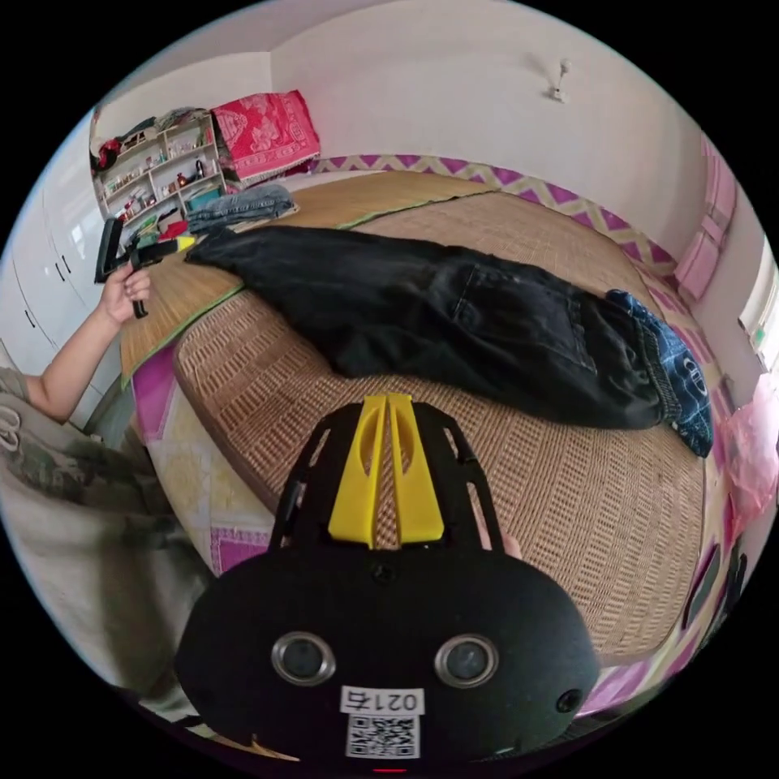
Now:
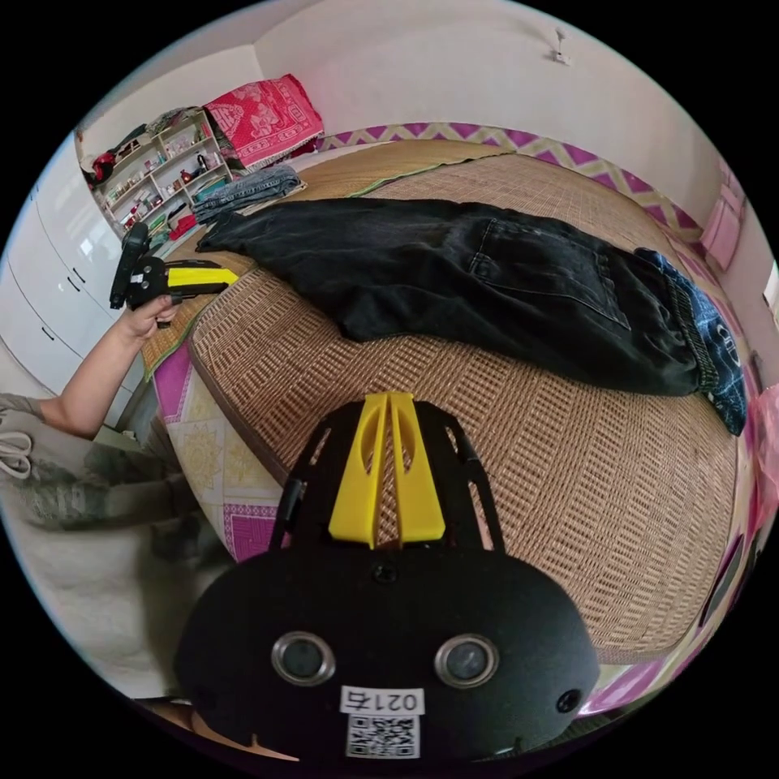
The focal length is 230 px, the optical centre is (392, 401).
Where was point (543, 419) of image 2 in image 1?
[515, 454]
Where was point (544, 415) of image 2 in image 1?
[517, 450]
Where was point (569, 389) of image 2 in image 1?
[538, 427]
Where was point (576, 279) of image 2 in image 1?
[549, 327]
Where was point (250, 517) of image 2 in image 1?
[238, 542]
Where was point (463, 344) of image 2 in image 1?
[445, 385]
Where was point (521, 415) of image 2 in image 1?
[496, 450]
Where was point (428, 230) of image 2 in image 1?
[416, 271]
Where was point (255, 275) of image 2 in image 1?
[244, 297]
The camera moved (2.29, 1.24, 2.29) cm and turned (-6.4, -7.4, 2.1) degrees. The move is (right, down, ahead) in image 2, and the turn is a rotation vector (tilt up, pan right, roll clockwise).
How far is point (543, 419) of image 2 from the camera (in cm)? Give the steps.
Match in image 1: (515, 454)
Lens distortion: too large to triangulate
Estimated depth ≈ 23.4 cm
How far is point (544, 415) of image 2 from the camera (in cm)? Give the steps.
Match in image 1: (517, 450)
Lens distortion: too large to triangulate
Estimated depth ≈ 23.5 cm
